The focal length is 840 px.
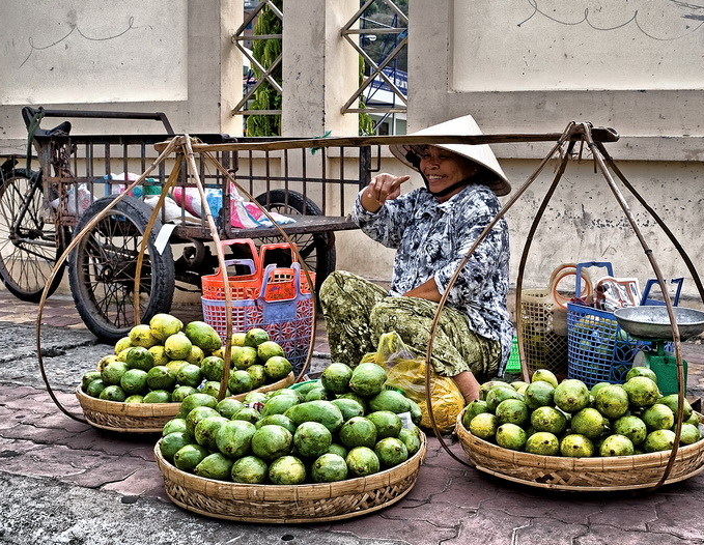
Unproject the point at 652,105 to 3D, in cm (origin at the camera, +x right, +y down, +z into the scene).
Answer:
(204, -114, 563)

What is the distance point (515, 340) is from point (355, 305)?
131cm

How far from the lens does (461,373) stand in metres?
3.69

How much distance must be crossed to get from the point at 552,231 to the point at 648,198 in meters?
0.70

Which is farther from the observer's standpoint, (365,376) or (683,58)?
(683,58)

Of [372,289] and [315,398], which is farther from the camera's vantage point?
[372,289]

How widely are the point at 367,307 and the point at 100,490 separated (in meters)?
1.53

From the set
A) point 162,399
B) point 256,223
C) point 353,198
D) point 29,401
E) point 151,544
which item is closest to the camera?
point 151,544

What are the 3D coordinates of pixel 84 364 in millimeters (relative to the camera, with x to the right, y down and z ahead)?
(-1625, 558, 5120)

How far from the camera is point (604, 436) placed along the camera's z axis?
9.56ft

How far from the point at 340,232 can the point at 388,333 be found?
3.23 meters

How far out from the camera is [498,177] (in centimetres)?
392

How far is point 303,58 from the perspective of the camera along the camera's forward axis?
666 cm

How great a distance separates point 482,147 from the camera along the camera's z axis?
3890mm

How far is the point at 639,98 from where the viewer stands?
566cm

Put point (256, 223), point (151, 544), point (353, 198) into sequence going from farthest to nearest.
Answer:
1. point (353, 198)
2. point (256, 223)
3. point (151, 544)

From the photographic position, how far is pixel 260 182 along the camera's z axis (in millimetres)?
6946

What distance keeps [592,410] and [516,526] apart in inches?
19.3

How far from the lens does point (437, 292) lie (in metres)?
3.76

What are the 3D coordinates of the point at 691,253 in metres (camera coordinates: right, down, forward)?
(2.34, -0.13, 5.70)

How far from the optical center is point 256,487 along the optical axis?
2.64 m

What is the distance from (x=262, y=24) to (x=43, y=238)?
8.61 ft

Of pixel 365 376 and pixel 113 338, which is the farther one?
pixel 113 338
